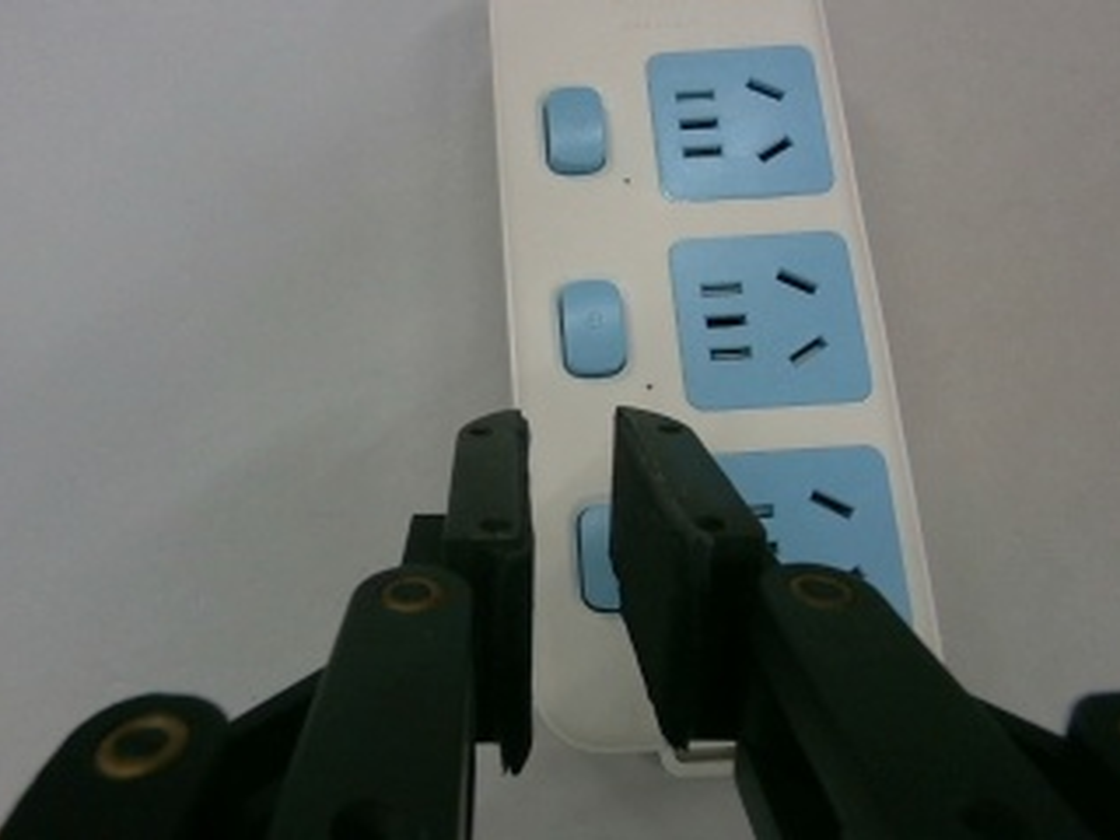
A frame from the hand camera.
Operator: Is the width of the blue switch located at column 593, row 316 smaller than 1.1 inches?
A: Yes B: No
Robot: A
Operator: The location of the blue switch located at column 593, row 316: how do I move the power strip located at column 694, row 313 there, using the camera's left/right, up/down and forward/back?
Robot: Left 0.8 inches, down 0.0 inches, back 0.1 inches.
